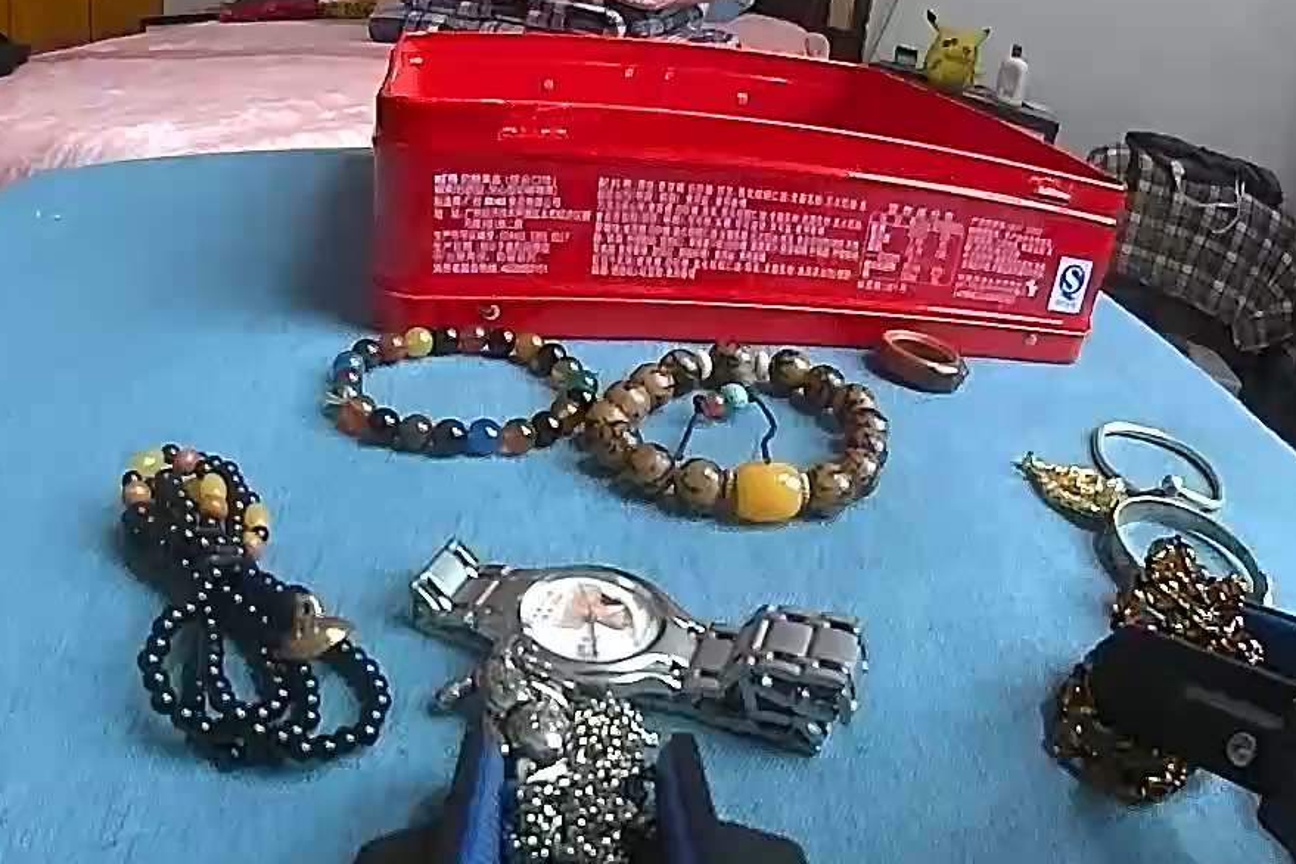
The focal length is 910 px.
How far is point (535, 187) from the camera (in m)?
0.225
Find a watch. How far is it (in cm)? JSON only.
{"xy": [782, 680], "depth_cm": 13.3}
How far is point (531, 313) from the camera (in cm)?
24.7
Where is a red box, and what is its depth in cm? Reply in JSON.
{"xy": [569, 187], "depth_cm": 22.6}
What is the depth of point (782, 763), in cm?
13.5
